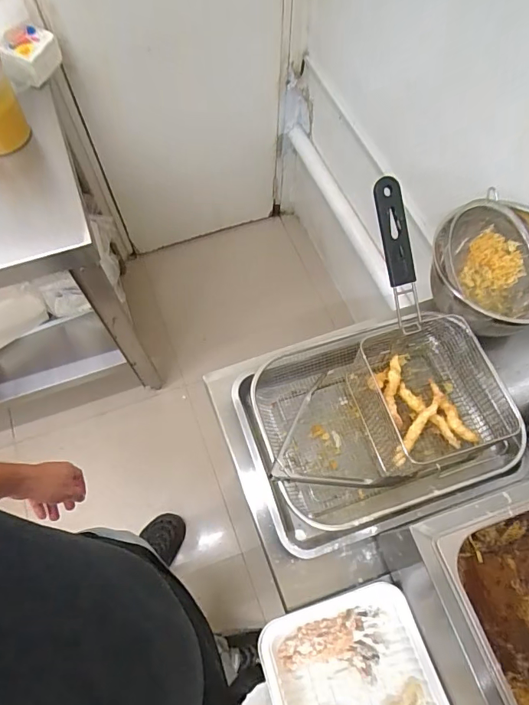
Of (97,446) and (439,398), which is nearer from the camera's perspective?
(439,398)

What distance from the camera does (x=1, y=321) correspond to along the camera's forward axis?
1.42 m

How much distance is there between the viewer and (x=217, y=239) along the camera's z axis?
6.106 ft

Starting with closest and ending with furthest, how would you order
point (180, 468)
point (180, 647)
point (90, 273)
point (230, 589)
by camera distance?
point (180, 647), point (90, 273), point (230, 589), point (180, 468)

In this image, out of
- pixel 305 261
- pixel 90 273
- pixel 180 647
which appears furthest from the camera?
pixel 305 261

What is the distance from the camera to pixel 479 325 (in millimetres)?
714

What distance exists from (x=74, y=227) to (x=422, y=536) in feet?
3.39

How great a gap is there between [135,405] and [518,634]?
132.2 centimetres

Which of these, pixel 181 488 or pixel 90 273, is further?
pixel 181 488

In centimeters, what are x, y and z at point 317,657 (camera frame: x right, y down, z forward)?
(6.7, 38.6, 53.9)

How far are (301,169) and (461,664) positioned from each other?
5.107 ft

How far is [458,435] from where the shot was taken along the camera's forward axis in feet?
2.22

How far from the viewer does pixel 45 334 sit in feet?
4.82

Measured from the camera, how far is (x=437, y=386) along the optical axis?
703mm

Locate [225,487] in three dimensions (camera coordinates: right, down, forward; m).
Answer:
(-0.126, 0.439, 1.418)

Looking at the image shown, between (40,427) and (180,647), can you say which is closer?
(180,647)

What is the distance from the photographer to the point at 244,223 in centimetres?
190.5

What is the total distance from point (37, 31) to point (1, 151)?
1.278ft

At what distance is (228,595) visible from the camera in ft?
4.21

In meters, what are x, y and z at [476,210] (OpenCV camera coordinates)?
(0.344, -0.229, 0.737)

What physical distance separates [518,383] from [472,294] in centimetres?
23.2

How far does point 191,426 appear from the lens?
5.043 ft

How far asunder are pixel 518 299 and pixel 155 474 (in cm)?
115.0
